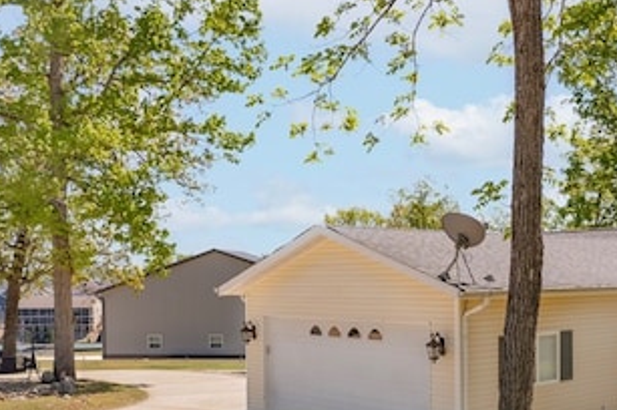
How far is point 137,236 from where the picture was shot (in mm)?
21277

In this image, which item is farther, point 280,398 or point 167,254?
point 167,254

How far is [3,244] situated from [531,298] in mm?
20780

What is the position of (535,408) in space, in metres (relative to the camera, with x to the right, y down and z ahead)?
(4.07, 3.66, 13.60)

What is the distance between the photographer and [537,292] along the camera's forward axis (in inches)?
387

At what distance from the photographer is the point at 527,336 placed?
979 cm

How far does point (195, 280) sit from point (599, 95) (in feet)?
68.8

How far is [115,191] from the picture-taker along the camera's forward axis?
2067 cm

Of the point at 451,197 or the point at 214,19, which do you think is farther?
the point at 451,197

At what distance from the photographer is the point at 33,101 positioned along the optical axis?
2039 cm

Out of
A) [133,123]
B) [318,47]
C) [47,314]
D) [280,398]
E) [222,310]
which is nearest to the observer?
[318,47]

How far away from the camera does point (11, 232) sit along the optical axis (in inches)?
1018

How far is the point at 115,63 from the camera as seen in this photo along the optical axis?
21.3 meters

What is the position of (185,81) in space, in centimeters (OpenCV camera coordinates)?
(-316, -320, 2185)

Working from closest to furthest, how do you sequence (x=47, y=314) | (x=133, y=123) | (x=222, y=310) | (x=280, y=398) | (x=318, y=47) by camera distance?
(x=318, y=47)
(x=280, y=398)
(x=133, y=123)
(x=222, y=310)
(x=47, y=314)

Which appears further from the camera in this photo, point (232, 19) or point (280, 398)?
point (232, 19)

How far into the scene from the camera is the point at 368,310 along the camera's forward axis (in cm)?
1436

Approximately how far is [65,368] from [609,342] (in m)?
14.1

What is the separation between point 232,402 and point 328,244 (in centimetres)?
642

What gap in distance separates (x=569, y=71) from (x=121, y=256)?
16.4 metres

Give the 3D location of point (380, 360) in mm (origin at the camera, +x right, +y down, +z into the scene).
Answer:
(1312, 2832, 14154)

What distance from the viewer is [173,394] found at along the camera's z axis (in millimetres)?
21224

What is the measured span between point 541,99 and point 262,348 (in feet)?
30.3
